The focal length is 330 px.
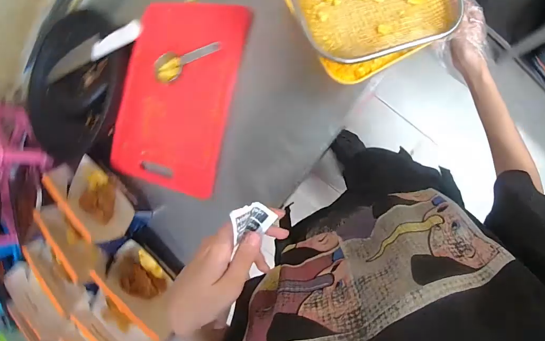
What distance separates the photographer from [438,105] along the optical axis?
1328 millimetres

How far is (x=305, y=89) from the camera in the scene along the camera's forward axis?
53.5 centimetres

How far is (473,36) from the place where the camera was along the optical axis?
0.334 metres

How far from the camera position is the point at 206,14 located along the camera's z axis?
55.3 centimetres

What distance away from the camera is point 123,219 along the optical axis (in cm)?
61.1

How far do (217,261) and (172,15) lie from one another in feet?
1.623

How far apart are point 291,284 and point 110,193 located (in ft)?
1.521

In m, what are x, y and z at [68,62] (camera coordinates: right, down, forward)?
(-0.447, -0.207, 0.574)

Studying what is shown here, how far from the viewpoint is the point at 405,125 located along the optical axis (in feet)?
3.924

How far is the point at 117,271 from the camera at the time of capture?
1.917 ft

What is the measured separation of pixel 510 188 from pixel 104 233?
70.4cm

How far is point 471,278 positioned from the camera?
0.201 m

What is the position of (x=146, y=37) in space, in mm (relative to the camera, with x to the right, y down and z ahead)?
(-261, -251, 580)

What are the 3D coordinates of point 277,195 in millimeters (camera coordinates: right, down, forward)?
(8, 43, 555)

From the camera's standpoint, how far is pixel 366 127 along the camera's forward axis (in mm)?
1220
